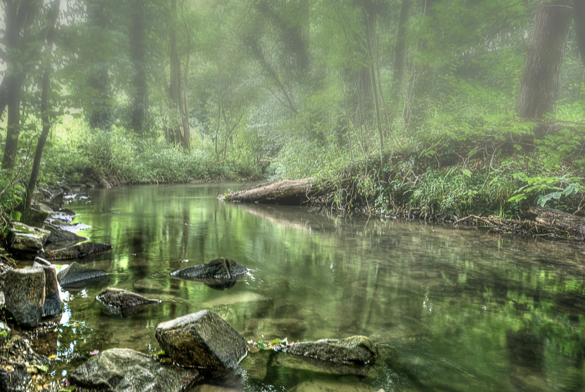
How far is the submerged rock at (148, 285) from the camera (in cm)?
344.3
